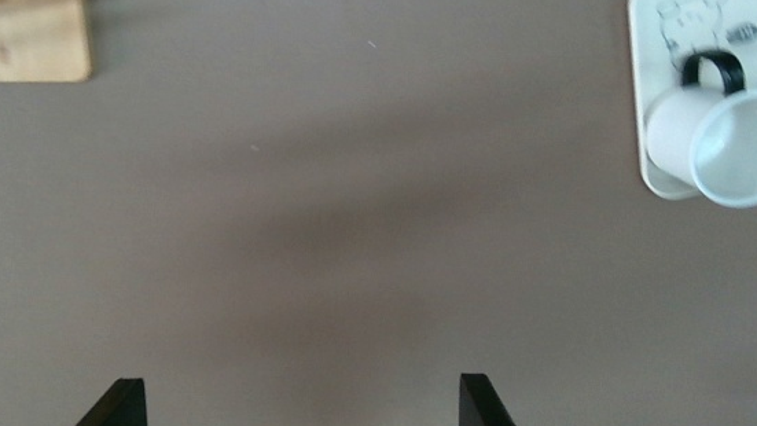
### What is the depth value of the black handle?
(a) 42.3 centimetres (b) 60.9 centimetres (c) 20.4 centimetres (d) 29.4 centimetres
(a)

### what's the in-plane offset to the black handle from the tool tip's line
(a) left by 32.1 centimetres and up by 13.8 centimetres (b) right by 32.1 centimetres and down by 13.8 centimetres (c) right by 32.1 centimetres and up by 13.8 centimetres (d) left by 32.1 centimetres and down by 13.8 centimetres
(c)

